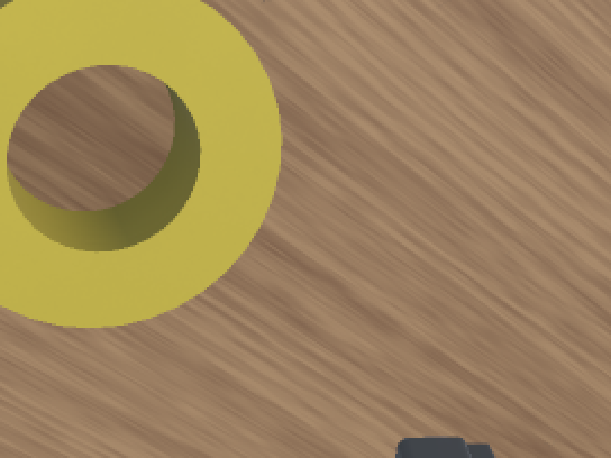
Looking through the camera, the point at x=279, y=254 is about 19.8 centimeters away.
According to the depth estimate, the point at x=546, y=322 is 22.7 centimeters from the camera.
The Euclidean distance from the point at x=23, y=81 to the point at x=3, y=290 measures 3.6 centimeters.
